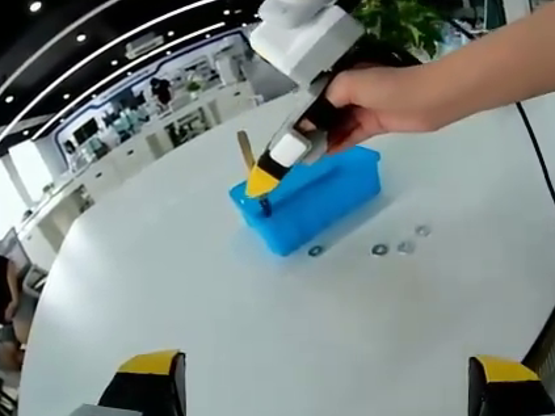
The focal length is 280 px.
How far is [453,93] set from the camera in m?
0.149

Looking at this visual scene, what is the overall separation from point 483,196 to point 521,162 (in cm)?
11.3

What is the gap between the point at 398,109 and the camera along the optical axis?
6.99 inches

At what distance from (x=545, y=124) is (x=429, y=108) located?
42.9 cm

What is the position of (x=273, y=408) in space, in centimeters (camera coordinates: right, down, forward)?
(-1.0, 15.0, 16.9)

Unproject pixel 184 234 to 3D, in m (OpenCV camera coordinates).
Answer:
(-0.155, 0.041, 0.438)

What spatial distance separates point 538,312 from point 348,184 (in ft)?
0.784

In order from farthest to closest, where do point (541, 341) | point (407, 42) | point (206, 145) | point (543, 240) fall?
point (206, 145), point (407, 42), point (543, 240), point (541, 341)

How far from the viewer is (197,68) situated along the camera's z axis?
4.448 meters

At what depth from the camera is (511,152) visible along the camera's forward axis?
29.6 cm

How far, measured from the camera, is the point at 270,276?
0.944 feet

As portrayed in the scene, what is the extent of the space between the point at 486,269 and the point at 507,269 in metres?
0.021

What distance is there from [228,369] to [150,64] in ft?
17.477

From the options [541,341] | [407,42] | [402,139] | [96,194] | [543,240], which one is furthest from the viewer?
[96,194]

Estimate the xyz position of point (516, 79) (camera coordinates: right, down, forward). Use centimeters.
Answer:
(15.3, -9.1, 11.8)

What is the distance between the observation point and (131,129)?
4.220m

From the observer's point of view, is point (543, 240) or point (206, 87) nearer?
point (543, 240)

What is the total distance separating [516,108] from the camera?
1.318 ft

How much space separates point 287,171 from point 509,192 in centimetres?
26.2

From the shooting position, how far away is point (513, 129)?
0.343 m

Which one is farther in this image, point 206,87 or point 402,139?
point 206,87

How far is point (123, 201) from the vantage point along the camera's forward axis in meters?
0.766

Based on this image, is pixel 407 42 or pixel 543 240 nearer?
pixel 543 240
